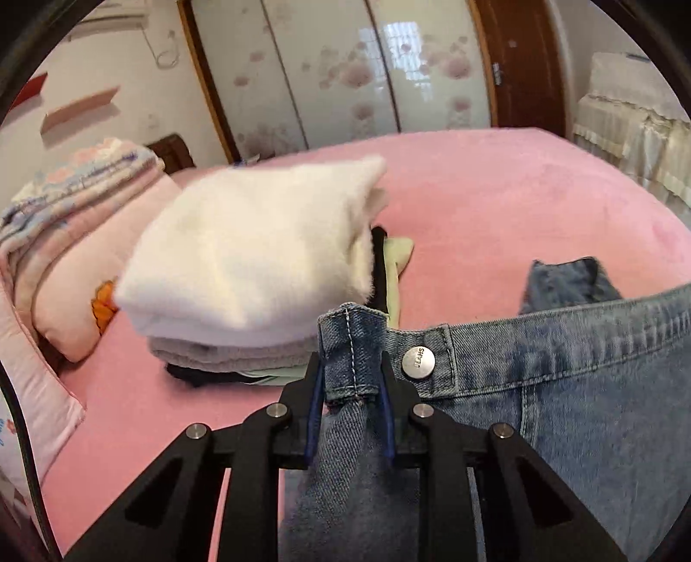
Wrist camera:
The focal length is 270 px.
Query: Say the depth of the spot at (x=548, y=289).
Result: It's 219 millimeters away.
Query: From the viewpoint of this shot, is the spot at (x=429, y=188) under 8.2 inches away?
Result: No
